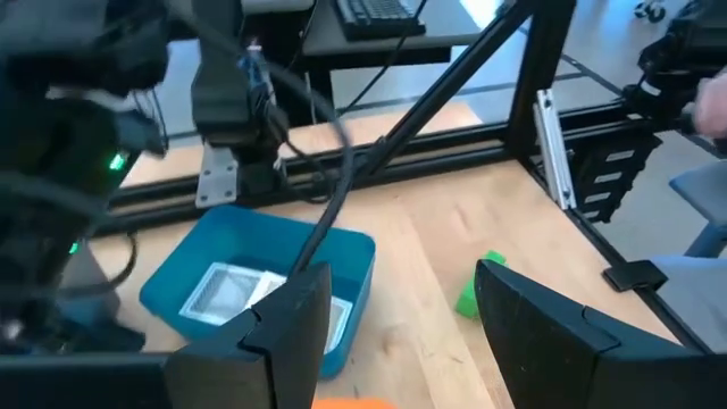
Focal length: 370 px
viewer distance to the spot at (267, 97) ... 15.9 in.
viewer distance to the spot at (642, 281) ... 14.4 in.
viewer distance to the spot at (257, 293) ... 13.1 in.
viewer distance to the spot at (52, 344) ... 8.2 in.
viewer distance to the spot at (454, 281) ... 15.1 in.
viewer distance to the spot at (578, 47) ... 111.1 in.
